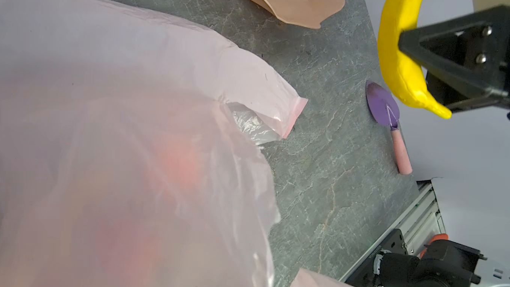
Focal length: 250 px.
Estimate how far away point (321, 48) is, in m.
0.473
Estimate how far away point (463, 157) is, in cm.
59.0
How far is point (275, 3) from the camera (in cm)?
38.4
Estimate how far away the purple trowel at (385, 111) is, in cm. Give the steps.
Actual span ≈ 19.8 cm
Opposite edges: (371, 81), (411, 166)
Span in the image = sqrt((411 - 371)^2 + (166 - 81)^2) = 94 px
Distance = focal length * actual span / span in the image = 250 * 19.8 / 94 = 52.7 cm
